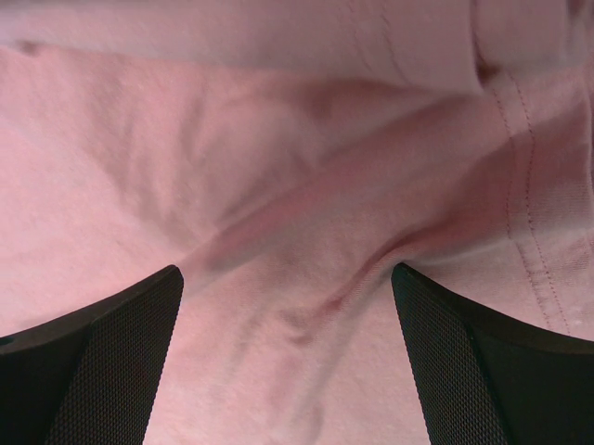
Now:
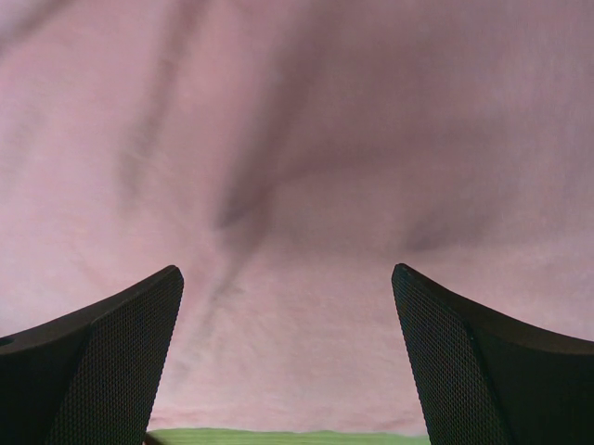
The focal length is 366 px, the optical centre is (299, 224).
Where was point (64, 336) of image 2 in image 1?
on the gripper
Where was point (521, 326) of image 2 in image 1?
on the gripper
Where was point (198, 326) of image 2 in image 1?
out of view
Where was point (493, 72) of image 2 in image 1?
hidden
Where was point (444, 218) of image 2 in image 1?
hidden
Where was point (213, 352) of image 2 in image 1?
out of view
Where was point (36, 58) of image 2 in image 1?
hidden
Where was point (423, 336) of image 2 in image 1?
on the gripper
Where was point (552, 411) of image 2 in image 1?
on the gripper
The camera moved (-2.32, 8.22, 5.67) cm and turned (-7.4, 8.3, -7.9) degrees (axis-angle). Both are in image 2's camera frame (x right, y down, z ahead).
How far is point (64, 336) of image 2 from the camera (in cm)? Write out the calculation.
Same point in image 1: it moves with the camera, so can't triangulate
Estimated depth ~ 7.9 cm
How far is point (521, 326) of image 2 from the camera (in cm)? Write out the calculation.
Same point in image 1: it moves with the camera, so can't triangulate
Estimated depth ~ 8.3 cm
